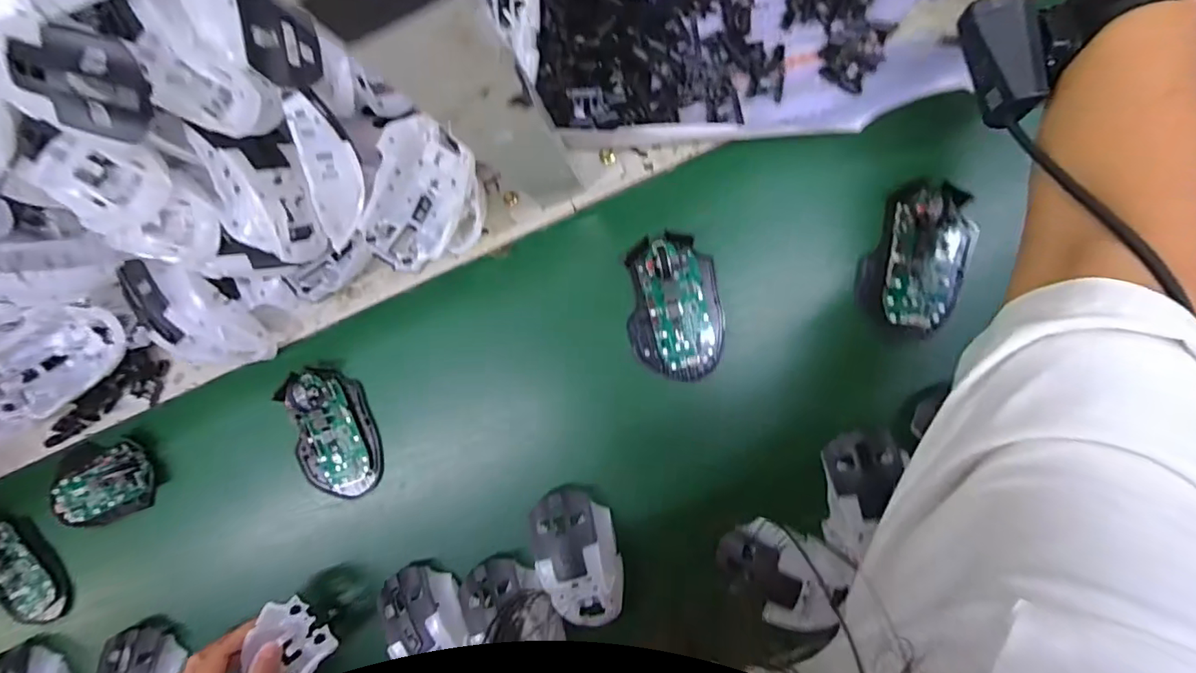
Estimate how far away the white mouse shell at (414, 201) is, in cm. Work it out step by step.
Edges: (418, 112), (418, 271)
True size ≈ 11.4 cm
Size in the image = 271 - 112 = 159 px
Focal length ≈ 520 px
Depth = focal length * true size / size in the image = 520 * 11.4 / 159 = 37.3 cm
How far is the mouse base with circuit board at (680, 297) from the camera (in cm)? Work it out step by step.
Edges: (671, 231), (678, 380)
True size ≈ 11.7 cm
Size in the image = sqrt((678 - 671)^2 + (380 - 231)^2) = 149 px
Depth = focal length * true size / size in the image = 520 * 11.7 / 149 = 40.8 cm
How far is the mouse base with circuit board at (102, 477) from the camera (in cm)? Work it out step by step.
Edges: (50, 487), (156, 487)
True size ≈ 9.6 cm
Size in the image = 156 - 50 = 106 px
Depth = focal length * true size / size in the image = 520 * 9.6 / 106 = 47.1 cm
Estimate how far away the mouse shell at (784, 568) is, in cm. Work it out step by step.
Edges: (716, 547), (845, 594)
True size ≈ 10.9 cm
Size in the image = sqrt((845 - 716)^2 + (594 - 547)^2) = 137 px
Depth = focal length * true size / size in the image = 520 * 10.9 / 137 = 41.4 cm
